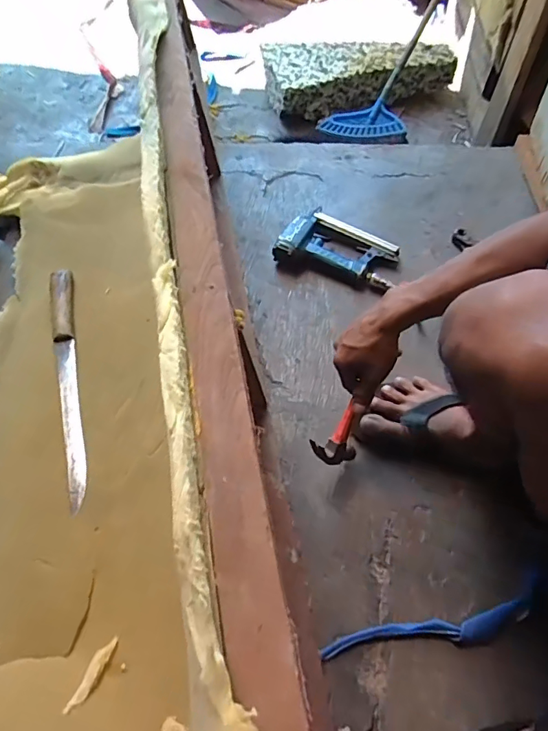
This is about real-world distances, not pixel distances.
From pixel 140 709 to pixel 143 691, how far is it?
0.054ft

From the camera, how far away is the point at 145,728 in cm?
53.1

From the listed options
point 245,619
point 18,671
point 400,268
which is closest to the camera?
point 245,619

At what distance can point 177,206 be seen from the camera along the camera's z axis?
0.529m

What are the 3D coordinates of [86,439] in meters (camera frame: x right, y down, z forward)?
(-0.276, 0.105, 0.720)

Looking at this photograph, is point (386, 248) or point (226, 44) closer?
point (386, 248)

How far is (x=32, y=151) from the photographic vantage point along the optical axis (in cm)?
108.1

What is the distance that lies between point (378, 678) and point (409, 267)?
612 millimetres

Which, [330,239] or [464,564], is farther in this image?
[330,239]

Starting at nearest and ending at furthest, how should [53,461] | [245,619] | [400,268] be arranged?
1. [245,619]
2. [53,461]
3. [400,268]

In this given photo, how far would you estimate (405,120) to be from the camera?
1172 millimetres

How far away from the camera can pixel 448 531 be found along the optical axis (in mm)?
655

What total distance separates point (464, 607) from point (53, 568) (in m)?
0.527

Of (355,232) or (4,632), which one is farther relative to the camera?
(355,232)

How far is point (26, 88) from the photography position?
4.551 feet

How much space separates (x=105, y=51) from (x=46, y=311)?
1035 millimetres

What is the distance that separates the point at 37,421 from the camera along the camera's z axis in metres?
0.776

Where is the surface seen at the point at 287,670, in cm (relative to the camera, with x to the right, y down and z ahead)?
(1.0, 19.7, 32.6)

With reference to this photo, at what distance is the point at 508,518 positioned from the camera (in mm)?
630

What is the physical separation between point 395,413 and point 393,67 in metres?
0.979

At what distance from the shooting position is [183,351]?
428mm

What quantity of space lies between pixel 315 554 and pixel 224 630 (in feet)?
1.076

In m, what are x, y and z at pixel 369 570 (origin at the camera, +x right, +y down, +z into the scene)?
(0.127, 0.265, 0.642)
